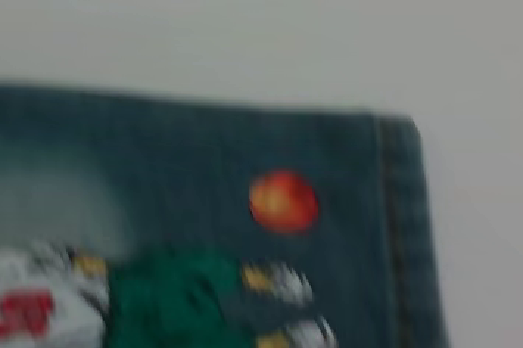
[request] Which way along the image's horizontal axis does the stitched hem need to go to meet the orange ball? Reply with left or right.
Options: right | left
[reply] left
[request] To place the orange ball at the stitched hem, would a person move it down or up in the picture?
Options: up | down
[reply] down
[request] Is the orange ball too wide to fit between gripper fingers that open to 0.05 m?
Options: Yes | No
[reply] No
